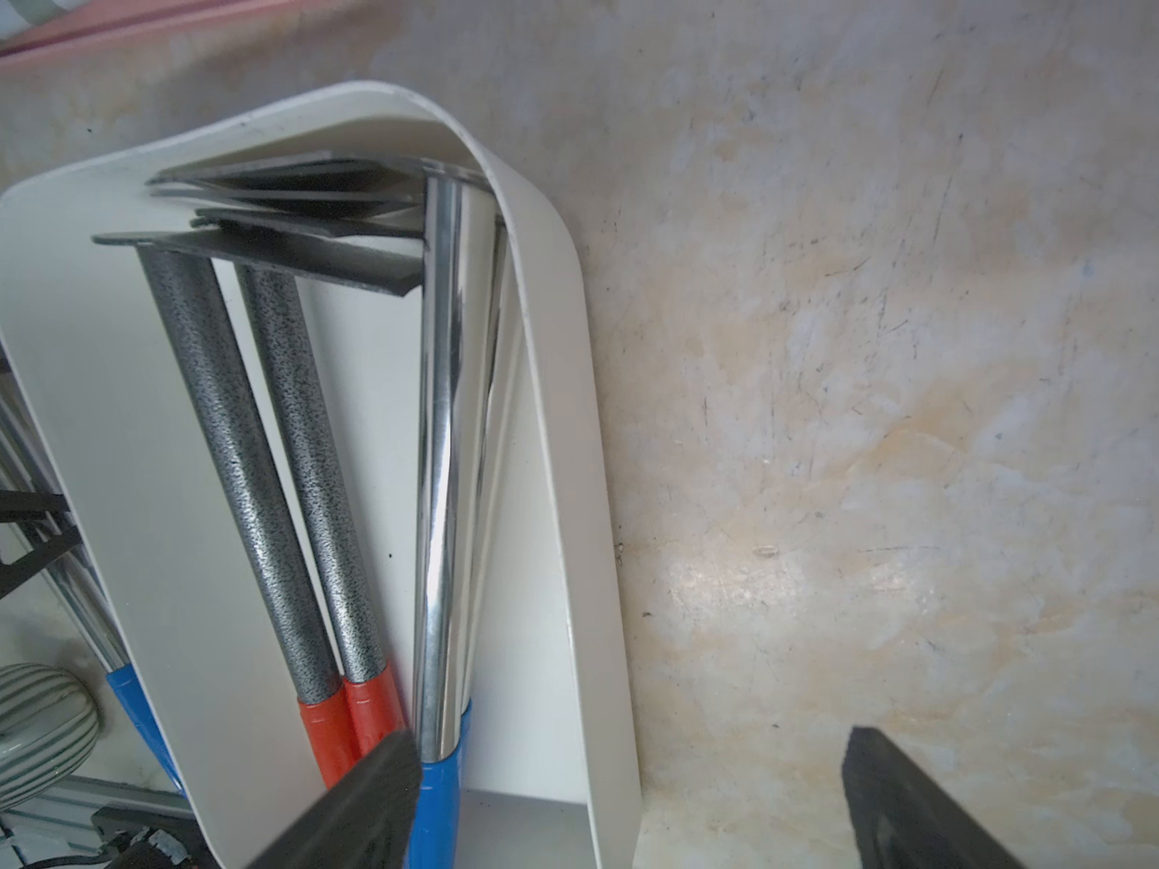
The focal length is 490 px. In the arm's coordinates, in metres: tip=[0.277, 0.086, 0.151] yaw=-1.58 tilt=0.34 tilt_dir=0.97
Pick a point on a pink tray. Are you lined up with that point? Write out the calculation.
Pink tray: at (72, 28)
Spot straight below the gripper: (726, 489)
Gap right in the picture ≈ -0.345 m
Gap up in the picture ≈ 0.202 m
Picture right, in the arm's axes = (cos(yaw), sin(yaw)) = (cos(-1.58), sin(-1.58)) = (-0.009, -1.000)
Picture up, in the arm's axes = (-sin(yaw), cos(yaw)) = (1.000, -0.009)
Move = gap right × picture right + gap up × picture up = -0.345 × (-0.009, -1.000) + 0.202 × (1.000, -0.009) = (0.205, 0.343) m
Goal = tip + move = (0.277, 0.086) + (0.205, 0.343) = (0.482, 0.429) m
Length of the move = √(0.205² + 0.343²) = 0.400 m
Lined up (within 0.02 m)? 0.400 ≥ 0.02, so no
